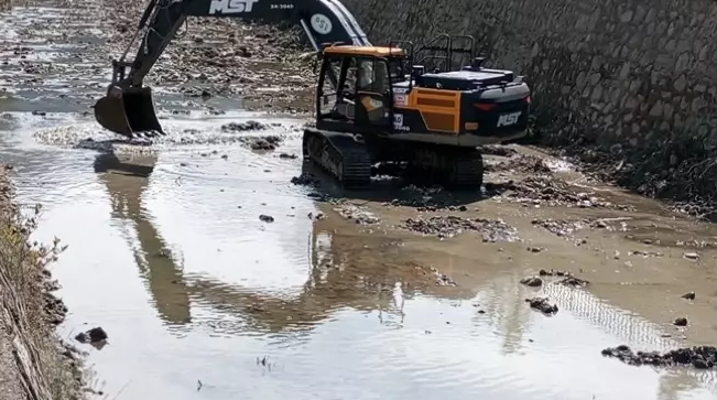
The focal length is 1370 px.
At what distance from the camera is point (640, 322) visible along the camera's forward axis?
500 inches

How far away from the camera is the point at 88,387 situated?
10.4 m

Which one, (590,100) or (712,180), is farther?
(590,100)

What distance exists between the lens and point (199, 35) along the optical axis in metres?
42.3

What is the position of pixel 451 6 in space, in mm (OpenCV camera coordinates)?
(2140, -4484, 31621)

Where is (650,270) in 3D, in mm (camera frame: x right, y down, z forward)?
(3140, 759, 14621)

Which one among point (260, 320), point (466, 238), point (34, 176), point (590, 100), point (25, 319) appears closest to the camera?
point (25, 319)

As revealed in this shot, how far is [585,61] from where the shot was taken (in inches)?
927

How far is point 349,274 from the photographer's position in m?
14.3

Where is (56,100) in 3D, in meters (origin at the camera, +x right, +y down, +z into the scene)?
(-5.84, -1.92, 26.88)

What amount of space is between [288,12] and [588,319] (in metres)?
9.29

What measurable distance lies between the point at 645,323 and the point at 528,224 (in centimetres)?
432

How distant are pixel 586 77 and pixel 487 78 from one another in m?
5.36

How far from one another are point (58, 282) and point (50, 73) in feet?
60.0

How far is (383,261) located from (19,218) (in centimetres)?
422

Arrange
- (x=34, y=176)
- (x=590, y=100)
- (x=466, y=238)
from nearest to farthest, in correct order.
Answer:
(x=466, y=238) < (x=34, y=176) < (x=590, y=100)

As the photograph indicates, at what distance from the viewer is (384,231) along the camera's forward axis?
16.3m

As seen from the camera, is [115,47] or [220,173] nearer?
[220,173]

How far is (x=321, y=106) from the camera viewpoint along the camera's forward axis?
64.6ft

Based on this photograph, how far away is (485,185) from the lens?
1914 centimetres

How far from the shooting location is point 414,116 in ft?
59.6

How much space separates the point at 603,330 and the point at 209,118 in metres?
13.9

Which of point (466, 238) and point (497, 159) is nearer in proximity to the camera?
point (466, 238)
